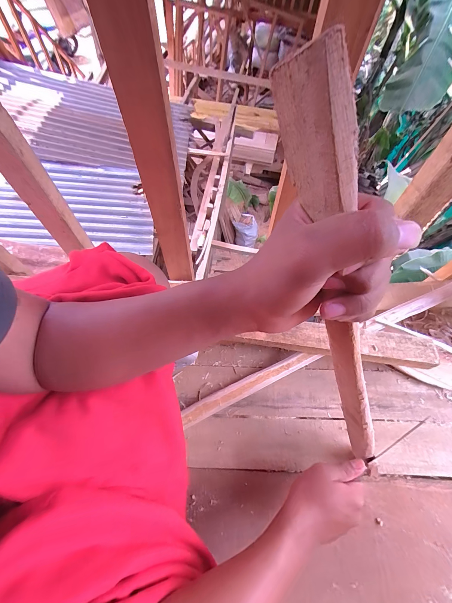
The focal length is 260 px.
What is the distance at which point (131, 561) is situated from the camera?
268mm

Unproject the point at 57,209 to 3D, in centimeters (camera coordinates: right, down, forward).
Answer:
(-28.2, -15.3, 42.7)

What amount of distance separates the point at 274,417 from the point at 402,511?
244 mm

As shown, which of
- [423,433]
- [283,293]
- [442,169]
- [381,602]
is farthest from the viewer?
[423,433]

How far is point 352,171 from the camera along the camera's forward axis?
0.11 meters

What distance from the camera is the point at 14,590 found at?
0.22 meters

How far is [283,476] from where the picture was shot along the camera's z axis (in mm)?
441

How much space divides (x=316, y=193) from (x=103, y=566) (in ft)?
1.25

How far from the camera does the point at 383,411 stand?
49.4cm

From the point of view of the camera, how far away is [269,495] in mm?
431

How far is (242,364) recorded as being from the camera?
0.53 meters

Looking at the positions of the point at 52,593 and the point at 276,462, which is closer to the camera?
the point at 52,593

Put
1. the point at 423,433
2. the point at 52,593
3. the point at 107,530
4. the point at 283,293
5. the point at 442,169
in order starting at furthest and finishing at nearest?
the point at 423,433 → the point at 442,169 → the point at 107,530 → the point at 52,593 → the point at 283,293

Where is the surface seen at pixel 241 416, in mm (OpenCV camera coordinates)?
(29, 219, 490)

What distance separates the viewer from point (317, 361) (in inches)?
21.00

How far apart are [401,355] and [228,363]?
318 millimetres

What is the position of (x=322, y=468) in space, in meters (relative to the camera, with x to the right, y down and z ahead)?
(0.133, 0.230, 0.353)

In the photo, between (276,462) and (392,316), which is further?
(392,316)

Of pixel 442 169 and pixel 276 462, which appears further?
pixel 276 462

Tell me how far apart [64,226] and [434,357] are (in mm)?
700

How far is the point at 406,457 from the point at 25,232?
6.545 feet

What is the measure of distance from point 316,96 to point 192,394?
495 millimetres

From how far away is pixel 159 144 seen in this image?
0.32 m
